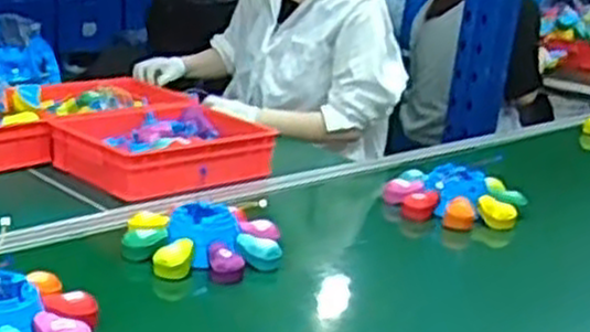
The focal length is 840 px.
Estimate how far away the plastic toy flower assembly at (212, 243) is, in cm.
119.4
